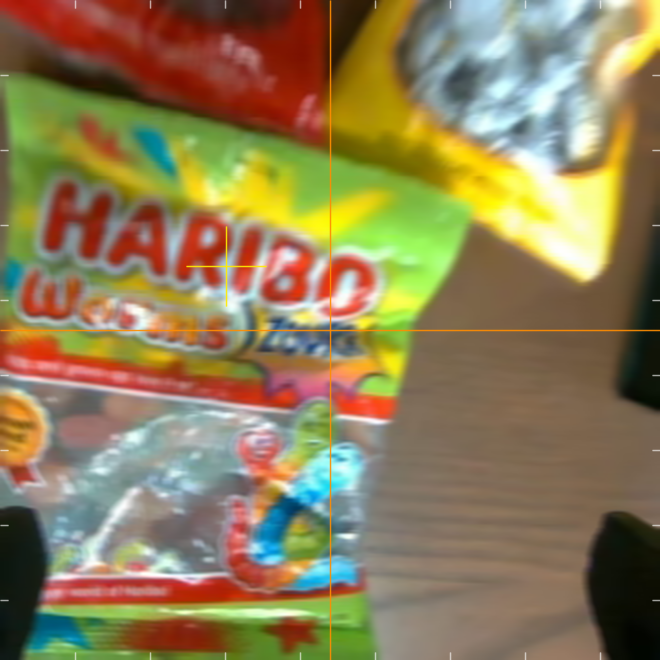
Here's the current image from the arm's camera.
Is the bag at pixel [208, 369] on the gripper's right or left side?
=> left
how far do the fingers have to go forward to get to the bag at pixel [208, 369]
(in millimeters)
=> ~95 mm
